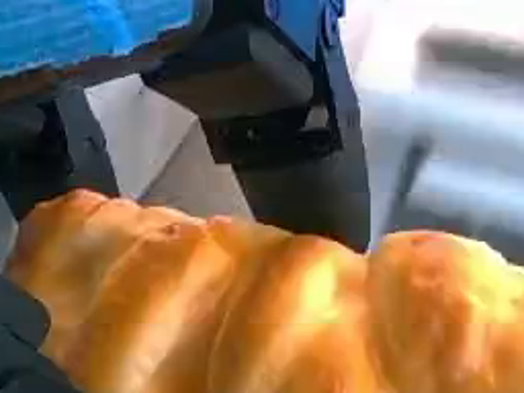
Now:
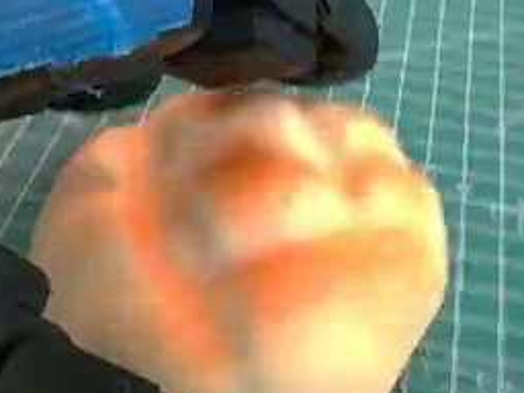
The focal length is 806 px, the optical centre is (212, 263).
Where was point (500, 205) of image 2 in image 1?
out of view
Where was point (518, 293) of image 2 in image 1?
out of view
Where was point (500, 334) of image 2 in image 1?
out of view
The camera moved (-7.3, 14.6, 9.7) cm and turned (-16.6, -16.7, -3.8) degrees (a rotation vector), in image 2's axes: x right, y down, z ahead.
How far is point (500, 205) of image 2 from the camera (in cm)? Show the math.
Match in image 1: out of view, so can't triangulate
Depth by eye ≈ 20.2 cm
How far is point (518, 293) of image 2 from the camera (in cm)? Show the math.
Match in image 1: out of view, so can't triangulate
Depth by eye ≈ 18.3 cm
